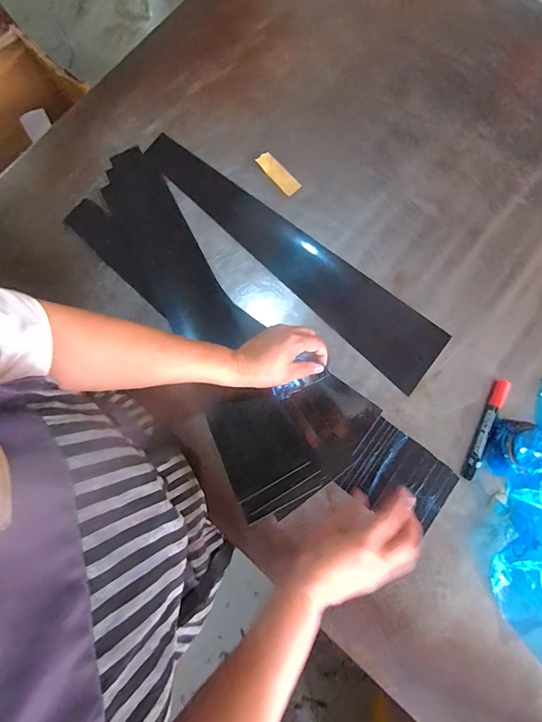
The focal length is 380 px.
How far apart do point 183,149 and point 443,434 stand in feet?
1.896

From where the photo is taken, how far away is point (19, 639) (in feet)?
0.669

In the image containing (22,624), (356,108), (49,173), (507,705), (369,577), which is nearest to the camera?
(22,624)

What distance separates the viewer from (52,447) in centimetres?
24.5

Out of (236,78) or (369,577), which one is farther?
(236,78)

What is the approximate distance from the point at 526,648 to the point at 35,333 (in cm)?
64.3

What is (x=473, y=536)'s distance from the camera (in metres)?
0.496

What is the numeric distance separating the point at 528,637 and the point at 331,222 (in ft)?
1.945

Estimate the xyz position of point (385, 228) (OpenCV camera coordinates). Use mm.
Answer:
(174, -202, 543)

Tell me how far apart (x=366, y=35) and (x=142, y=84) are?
39.0 cm

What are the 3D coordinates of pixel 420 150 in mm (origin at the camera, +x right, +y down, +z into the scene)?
(234, -332, 550)

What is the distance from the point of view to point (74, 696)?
218 mm

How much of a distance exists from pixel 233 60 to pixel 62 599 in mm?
742

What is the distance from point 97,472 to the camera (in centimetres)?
26.5

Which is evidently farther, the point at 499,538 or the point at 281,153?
the point at 281,153

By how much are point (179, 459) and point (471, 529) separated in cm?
37.9

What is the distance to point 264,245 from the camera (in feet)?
1.844

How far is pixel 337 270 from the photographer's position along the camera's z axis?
0.550m

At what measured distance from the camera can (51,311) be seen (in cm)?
35.3

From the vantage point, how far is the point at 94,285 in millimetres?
591

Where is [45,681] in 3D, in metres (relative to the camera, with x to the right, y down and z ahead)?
(-0.109, 0.154, 0.210)

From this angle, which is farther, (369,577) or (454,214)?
(454,214)

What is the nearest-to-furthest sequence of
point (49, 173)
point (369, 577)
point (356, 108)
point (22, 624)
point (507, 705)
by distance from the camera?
point (22, 624), point (369, 577), point (507, 705), point (356, 108), point (49, 173)
